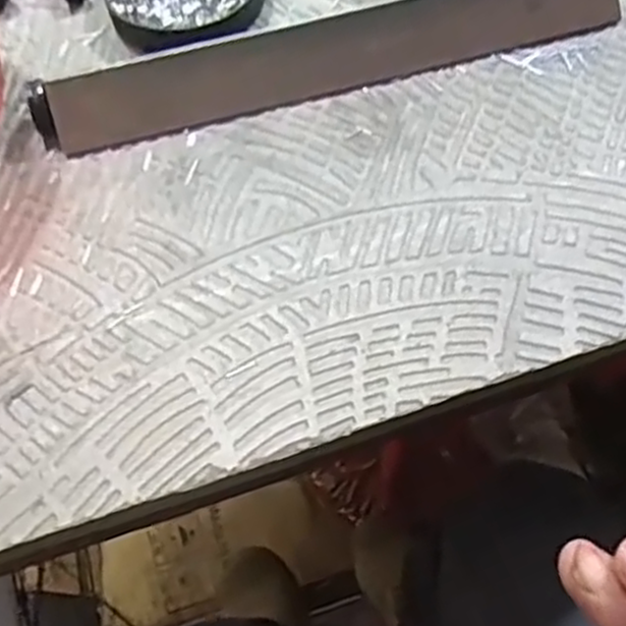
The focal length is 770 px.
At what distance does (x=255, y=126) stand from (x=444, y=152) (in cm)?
9.2

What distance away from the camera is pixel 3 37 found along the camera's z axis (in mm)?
423

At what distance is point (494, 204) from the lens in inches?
13.85

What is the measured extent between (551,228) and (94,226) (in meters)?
0.207

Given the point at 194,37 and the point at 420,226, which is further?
the point at 194,37

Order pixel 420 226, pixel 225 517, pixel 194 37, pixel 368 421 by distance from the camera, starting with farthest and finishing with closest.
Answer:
pixel 225 517, pixel 194 37, pixel 420 226, pixel 368 421

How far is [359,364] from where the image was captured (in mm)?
316

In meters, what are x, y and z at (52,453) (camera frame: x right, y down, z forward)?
(-0.103, 0.056, 0.305)

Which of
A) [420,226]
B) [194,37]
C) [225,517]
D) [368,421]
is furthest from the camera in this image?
[225,517]

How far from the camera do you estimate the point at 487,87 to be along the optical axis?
1.268 ft

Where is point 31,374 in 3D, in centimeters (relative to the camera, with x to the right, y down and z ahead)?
(-11.8, 2.6, 32.3)

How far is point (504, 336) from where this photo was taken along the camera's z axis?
0.319 meters

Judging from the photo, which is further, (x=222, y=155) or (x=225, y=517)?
(x=225, y=517)

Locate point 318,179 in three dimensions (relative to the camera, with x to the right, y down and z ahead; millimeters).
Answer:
(2, -62, 365)

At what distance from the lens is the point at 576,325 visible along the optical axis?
0.320m

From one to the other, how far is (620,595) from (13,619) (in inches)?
35.93

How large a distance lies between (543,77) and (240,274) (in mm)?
183

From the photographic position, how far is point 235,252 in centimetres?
34.8

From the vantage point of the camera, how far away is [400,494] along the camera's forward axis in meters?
0.938

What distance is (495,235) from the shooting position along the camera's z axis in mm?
343

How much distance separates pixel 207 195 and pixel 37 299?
3.53 inches

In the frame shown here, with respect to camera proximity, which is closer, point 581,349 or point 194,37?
point 581,349

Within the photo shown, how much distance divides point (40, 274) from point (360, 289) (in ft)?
0.469
